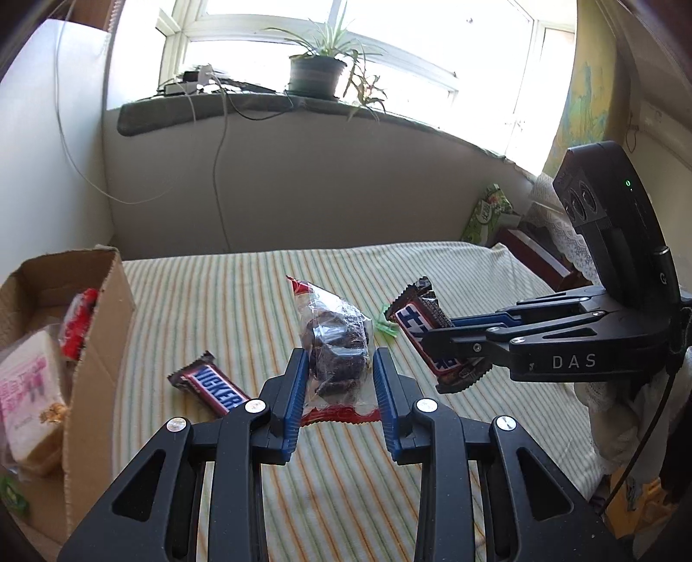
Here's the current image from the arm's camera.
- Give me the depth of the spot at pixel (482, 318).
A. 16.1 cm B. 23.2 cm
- A.
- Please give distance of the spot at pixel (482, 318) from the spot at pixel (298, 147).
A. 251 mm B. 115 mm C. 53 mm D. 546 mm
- D.
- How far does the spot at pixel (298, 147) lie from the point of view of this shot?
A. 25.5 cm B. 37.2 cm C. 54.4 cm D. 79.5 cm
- C.
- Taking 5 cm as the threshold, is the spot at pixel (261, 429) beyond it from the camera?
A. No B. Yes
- B.
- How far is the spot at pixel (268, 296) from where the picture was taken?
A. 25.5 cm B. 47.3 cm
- A.
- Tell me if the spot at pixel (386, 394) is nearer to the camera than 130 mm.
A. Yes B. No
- A.
